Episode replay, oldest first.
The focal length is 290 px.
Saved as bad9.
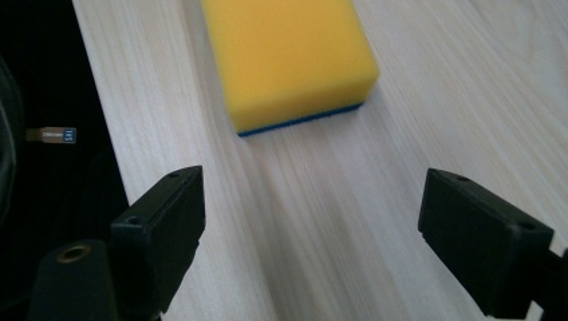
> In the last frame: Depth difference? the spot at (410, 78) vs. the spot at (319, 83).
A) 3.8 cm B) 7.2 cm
A
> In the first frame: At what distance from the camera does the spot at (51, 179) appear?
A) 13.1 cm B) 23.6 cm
B
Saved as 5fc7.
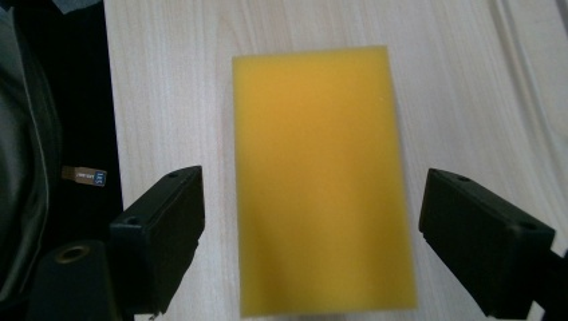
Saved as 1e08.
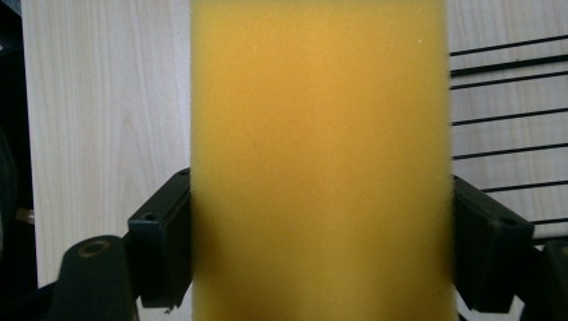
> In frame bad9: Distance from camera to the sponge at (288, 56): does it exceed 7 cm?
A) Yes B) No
A
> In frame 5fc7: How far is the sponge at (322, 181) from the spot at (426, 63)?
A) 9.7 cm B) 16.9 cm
A
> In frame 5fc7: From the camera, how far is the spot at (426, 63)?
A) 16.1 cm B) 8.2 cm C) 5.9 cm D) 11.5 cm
A
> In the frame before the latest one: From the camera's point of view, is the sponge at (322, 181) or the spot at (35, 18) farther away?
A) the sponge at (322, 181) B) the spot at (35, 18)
B
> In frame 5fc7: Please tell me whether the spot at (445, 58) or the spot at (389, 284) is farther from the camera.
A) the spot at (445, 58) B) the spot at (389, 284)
A
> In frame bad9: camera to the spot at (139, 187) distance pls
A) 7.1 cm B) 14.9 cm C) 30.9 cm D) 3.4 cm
B
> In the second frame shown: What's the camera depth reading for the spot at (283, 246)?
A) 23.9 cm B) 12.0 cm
B
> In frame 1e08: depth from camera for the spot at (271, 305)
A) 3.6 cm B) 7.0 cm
B
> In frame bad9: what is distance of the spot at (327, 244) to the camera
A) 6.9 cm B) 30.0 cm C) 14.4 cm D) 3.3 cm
C
